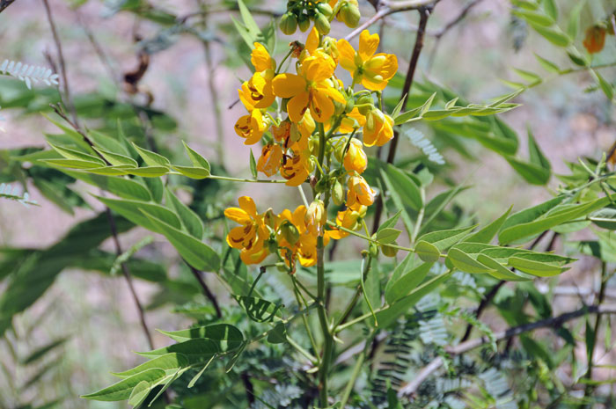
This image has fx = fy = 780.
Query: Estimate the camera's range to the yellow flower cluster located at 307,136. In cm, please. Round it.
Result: Approximately 31 cm.
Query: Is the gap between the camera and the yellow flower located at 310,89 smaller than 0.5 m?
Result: Yes.
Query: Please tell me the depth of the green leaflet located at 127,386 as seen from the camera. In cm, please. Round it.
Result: Approximately 30 cm.
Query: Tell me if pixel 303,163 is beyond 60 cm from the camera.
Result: No.
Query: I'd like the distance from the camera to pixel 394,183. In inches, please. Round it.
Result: Approximately 15 in.
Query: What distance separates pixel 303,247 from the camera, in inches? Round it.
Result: Approximately 13 in.
